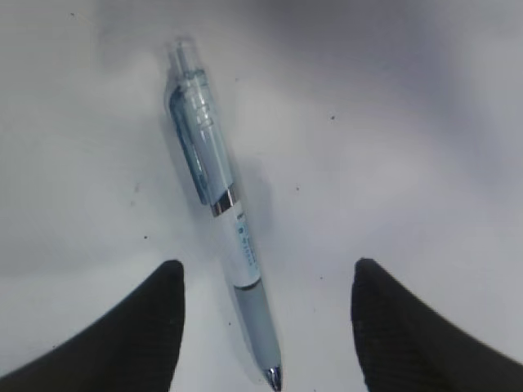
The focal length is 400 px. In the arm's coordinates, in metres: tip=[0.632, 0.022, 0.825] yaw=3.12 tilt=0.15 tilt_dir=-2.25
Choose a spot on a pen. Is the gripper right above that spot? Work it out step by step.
Pen: pixel (221, 203)
Spot straight below the gripper: (258, 234)
Gap right in the image ≈ -0.014 m
Gap up in the image ≈ 0.017 m
Image right, in the arm's axes = (cos(yaw), sin(yaw)) = (cos(3.12), sin(3.12)) = (-1.000, 0.022)
Image up, in the arm's axes = (-sin(yaw), cos(yaw)) = (-0.022, -1.000)
Move = gap right × image right + gap up × image up = -0.014 × (-1.000, 0.022) + 0.017 × (-0.022, -1.000) = (0.014, -0.017) m
Goal = tip + move = (0.632, 0.022) + (0.014, -0.017) = (0.646, 0.005) m
Length of the move = √(0.014² + (-0.017)²) = 0.022 m
Lined up (within 0.02 m)? 0.022 ≥ 0.02, so no
